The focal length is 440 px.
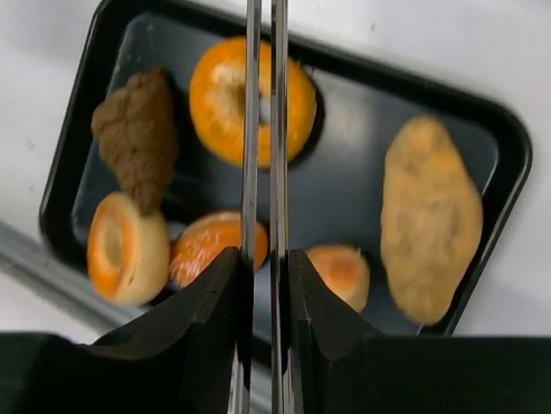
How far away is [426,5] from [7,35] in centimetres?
37.1

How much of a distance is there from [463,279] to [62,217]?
1.099ft

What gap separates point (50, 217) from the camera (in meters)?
0.39

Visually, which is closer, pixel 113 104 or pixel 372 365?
pixel 372 365

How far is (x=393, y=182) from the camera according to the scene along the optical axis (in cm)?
28.2

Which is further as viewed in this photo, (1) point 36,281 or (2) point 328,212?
(1) point 36,281

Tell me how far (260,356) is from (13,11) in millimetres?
379

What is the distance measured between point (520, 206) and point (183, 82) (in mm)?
266

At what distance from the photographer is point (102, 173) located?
0.39 metres

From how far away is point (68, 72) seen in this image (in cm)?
38.8

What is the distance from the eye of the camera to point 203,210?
359 millimetres

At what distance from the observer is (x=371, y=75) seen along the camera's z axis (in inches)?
11.90

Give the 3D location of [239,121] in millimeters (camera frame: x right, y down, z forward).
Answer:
(-25, -60, 309)

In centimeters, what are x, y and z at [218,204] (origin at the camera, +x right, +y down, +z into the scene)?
(-4.6, -0.2, 35.4)

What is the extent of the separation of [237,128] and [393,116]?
111mm

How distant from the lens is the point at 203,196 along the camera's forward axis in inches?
14.08

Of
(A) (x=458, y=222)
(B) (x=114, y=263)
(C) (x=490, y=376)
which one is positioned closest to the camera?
(C) (x=490, y=376)

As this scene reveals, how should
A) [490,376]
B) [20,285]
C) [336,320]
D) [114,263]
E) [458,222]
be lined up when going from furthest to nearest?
[20,285] → [114,263] → [458,222] → [336,320] → [490,376]

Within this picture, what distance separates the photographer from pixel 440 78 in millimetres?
297

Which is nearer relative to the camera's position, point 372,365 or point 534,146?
point 372,365

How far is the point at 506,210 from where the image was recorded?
0.27 metres

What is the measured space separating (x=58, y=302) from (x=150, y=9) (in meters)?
0.28

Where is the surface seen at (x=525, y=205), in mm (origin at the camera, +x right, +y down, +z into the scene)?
(167, -1, 288)
